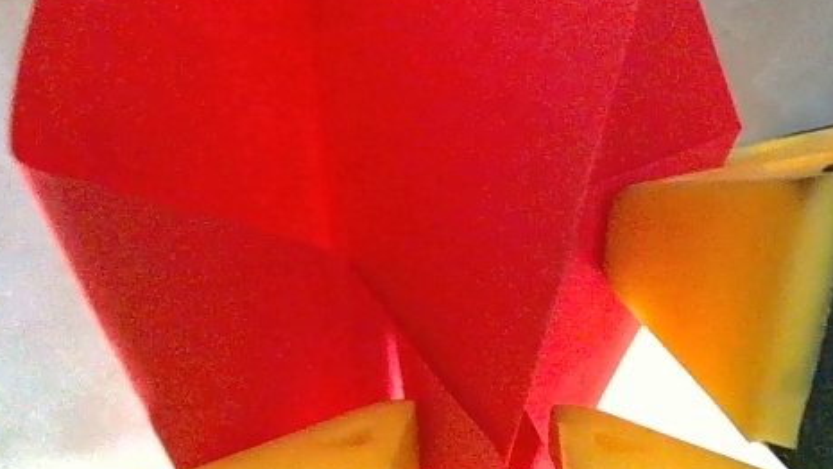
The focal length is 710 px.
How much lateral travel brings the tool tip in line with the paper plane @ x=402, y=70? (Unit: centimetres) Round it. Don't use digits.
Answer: left one centimetre
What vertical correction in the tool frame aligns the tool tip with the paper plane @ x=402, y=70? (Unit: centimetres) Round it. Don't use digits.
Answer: up four centimetres
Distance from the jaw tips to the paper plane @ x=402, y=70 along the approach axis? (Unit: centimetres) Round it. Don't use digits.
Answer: two centimetres
